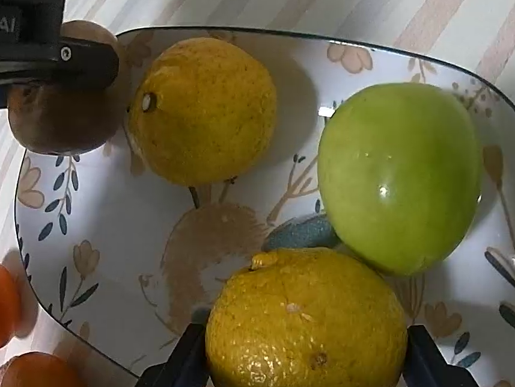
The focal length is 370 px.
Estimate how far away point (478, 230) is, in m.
0.132
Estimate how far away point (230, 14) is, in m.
0.178
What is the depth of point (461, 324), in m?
0.132
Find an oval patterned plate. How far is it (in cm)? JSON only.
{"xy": [125, 251], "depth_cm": 17.4}
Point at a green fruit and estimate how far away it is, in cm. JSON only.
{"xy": [399, 153], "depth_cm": 9.6}
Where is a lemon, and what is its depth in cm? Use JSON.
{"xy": [306, 330], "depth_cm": 8.7}
